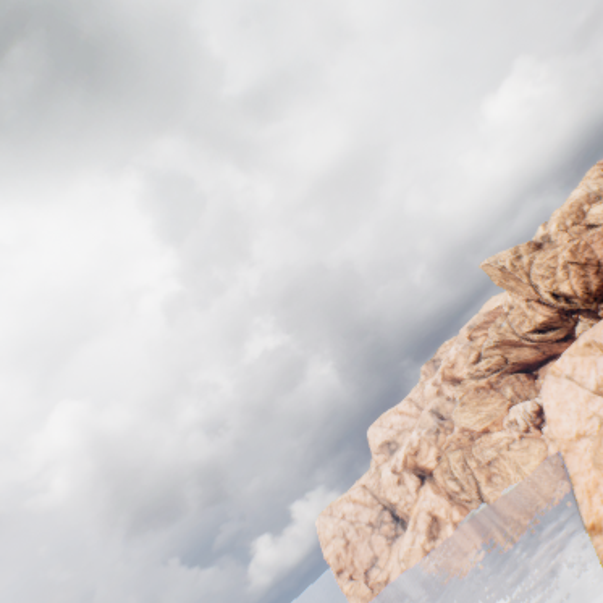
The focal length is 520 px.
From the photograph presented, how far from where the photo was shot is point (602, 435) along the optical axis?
46.8 m

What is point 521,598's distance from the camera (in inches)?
2894

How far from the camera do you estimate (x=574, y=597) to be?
62303 millimetres

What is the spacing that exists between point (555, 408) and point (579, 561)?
100ft

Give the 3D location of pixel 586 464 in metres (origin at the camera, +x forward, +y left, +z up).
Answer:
(48.70, -24.64, -14.10)

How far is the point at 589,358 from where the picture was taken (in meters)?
48.7

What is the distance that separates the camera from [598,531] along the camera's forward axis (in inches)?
1860

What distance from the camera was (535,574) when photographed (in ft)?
254

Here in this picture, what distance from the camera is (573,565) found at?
70450mm

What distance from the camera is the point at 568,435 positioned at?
5046 centimetres

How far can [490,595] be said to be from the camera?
8373 cm

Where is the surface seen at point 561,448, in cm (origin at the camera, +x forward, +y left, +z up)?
(5147, -2392, -1348)

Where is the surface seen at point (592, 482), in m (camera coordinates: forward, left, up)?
(47.96, -24.75, -15.38)
